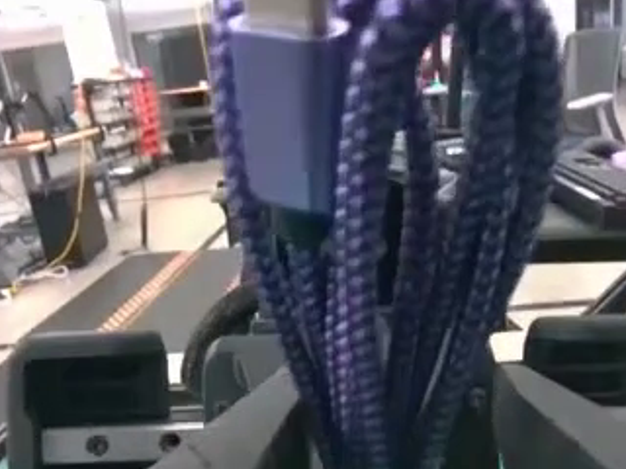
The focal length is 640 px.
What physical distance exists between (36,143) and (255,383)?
428.0cm

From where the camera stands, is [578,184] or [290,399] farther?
[578,184]

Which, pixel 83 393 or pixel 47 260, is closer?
pixel 83 393

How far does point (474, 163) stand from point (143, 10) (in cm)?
511.1

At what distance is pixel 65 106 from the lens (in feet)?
14.869

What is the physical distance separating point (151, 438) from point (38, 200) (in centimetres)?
402.6

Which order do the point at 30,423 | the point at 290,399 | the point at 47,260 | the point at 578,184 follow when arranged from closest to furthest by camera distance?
the point at 290,399 → the point at 30,423 → the point at 578,184 → the point at 47,260

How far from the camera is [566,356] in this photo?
18.1cm

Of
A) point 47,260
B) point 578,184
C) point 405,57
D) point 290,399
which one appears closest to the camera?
point 405,57

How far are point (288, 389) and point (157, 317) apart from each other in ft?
9.986

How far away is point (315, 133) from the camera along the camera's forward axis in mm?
61

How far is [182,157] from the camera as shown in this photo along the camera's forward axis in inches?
203.31

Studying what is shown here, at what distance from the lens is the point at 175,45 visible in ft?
15.919

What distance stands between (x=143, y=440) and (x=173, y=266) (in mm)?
3627

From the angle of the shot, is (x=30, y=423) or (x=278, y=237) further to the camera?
(x=30, y=423)

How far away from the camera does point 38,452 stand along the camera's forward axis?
0.177 metres

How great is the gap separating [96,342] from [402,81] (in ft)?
0.499

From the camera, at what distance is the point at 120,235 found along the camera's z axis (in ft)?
14.662

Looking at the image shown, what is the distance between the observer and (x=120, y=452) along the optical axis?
0.177 meters

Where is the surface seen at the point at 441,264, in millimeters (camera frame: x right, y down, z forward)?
(15, 3, 71)

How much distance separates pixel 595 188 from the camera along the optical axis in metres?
0.892

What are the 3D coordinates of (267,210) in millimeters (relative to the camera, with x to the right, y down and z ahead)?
(-5, -2, 67)

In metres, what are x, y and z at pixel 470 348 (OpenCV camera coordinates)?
(0.019, 0.014, 0.074)
